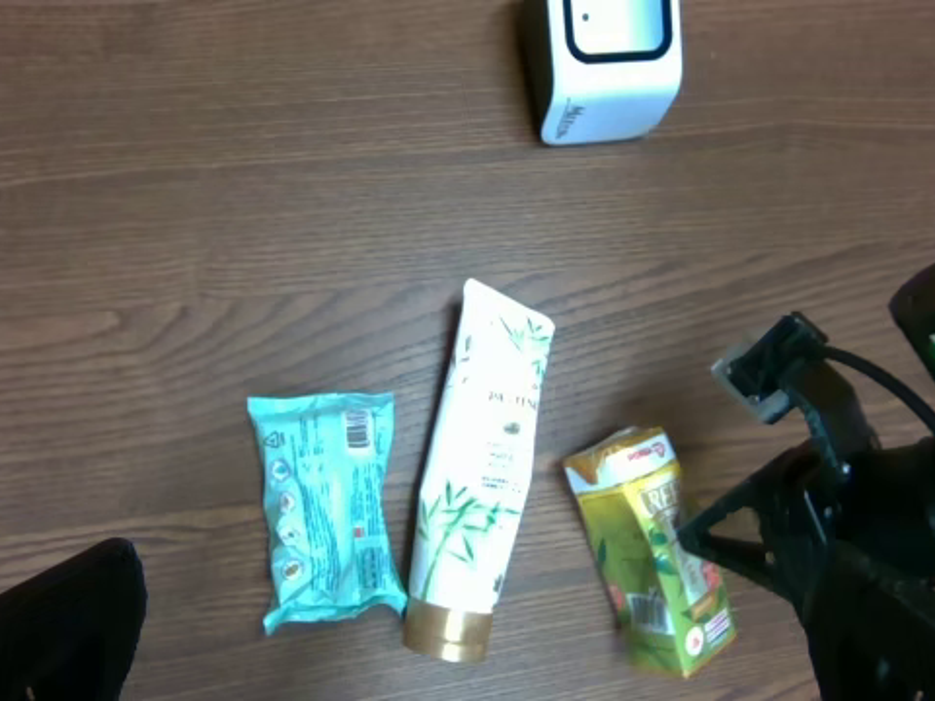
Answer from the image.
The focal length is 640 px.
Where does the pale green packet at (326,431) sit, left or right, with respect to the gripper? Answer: left
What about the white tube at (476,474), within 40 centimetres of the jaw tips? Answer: yes
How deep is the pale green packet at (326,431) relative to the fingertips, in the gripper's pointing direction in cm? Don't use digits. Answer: twenty-four centimetres
